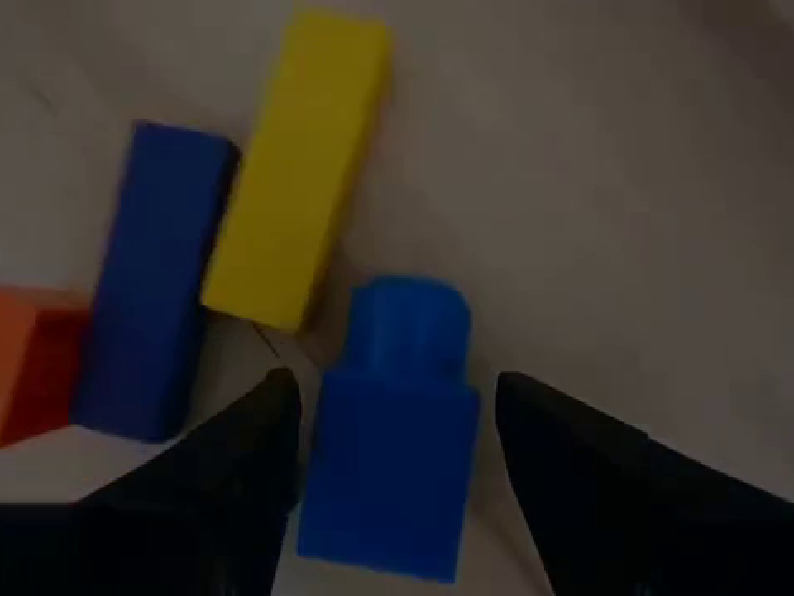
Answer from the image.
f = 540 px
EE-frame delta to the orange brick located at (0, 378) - left: 8.6 centimetres, up: 0.2 centimetres, forward: 0.3 centimetres
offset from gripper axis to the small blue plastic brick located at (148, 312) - left: 6.1 centimetres, up: 1.0 centimetres
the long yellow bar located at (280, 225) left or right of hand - left
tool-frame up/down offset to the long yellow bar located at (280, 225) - up: 3.0 centimetres
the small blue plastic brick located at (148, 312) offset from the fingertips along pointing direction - 2.1 centimetres
